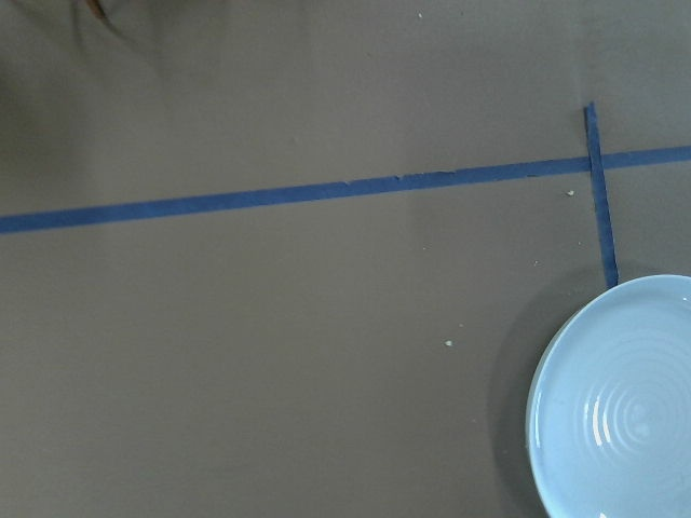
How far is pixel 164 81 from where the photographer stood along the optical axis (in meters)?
0.282

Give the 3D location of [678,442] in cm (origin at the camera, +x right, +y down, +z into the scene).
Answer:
(21.7, 11.8, 32.5)

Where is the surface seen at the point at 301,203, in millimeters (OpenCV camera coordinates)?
(-26, -34, 293)

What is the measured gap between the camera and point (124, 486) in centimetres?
27.3

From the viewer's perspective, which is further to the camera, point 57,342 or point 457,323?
point 457,323

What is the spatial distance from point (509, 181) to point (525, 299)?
2.94 inches

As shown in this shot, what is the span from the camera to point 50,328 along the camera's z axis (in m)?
0.269

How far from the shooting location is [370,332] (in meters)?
0.298

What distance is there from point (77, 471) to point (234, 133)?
204mm

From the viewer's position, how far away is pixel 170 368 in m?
0.278

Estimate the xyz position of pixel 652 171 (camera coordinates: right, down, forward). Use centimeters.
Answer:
(20.4, -6.1, 33.4)

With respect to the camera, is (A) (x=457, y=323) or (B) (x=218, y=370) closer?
(B) (x=218, y=370)

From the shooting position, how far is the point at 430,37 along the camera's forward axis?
310mm

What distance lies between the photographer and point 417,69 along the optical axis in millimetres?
308

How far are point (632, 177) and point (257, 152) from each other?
0.799 ft

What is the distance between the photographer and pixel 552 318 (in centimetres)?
31.9

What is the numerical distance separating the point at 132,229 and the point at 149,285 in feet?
0.106

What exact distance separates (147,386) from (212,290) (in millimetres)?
63

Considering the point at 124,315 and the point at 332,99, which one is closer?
the point at 124,315

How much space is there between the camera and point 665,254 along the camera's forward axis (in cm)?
33.4

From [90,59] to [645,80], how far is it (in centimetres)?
34.7
